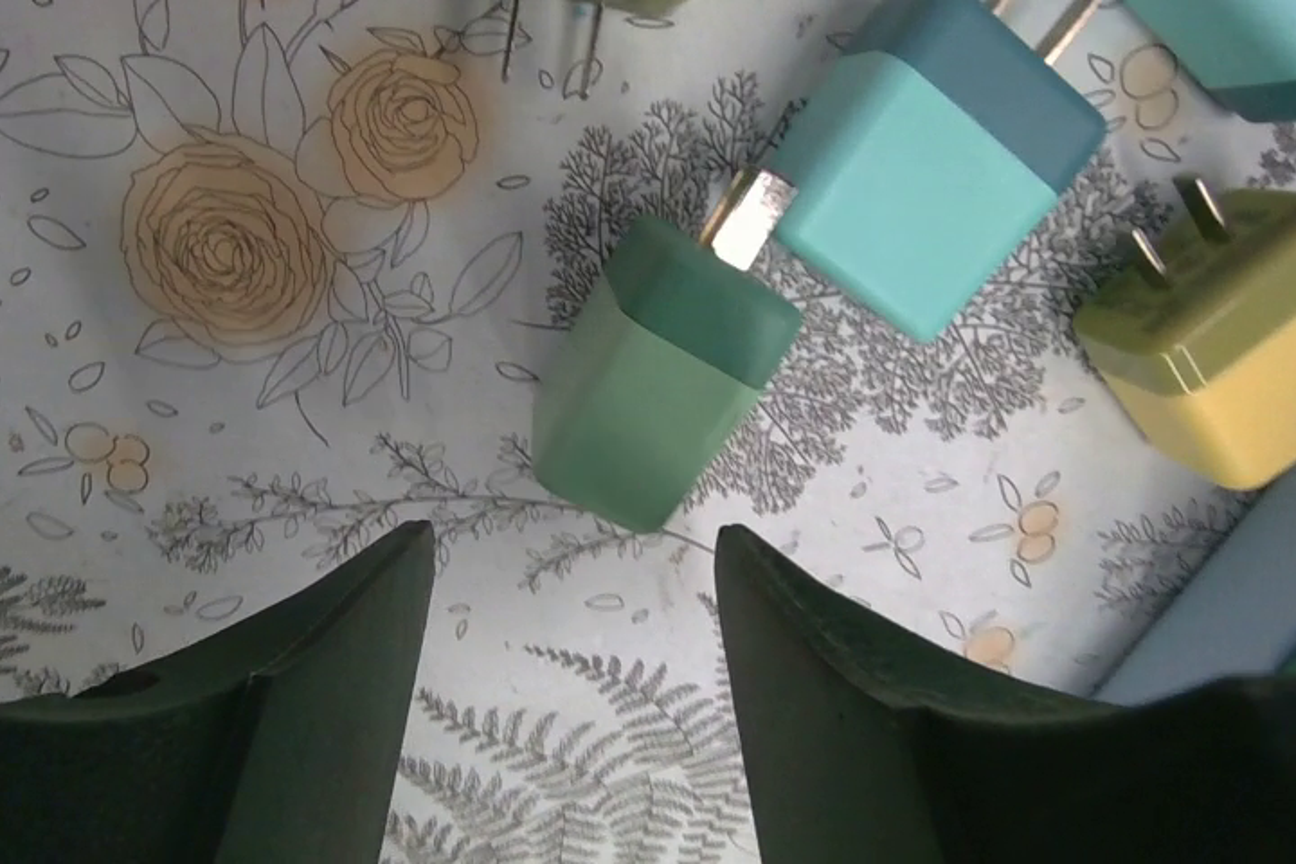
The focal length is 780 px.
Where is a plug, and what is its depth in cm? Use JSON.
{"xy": [1210, 324], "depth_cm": 13.8}
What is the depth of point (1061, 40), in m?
0.139
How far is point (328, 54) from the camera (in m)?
0.135
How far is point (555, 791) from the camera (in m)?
0.202
